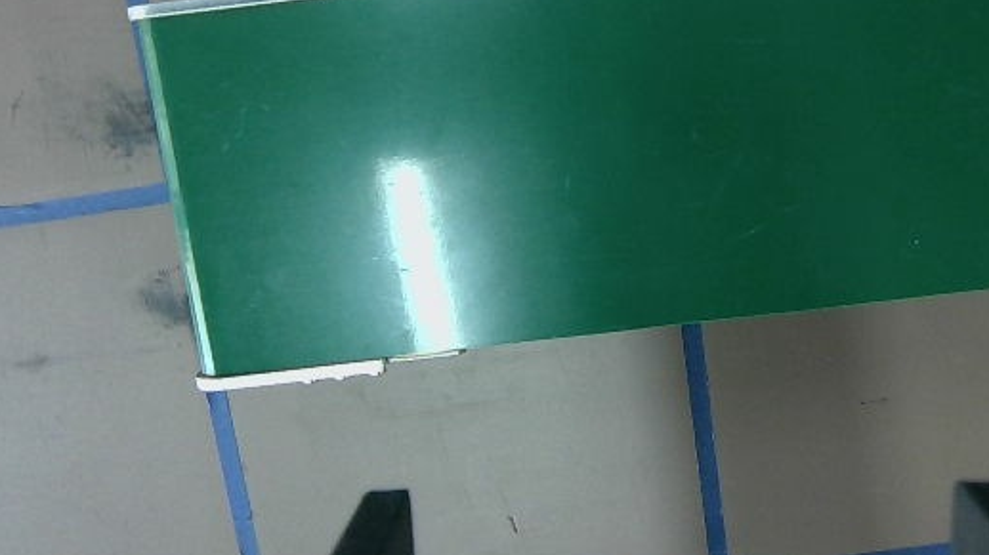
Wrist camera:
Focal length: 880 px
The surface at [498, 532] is 0.000m above the work surface.
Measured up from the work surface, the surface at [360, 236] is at 0.068m.
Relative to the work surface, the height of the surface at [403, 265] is 0.068m.
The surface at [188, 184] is 0.068m above the work surface.
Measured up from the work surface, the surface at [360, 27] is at 0.068m.
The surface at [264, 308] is 0.069m above the work surface.
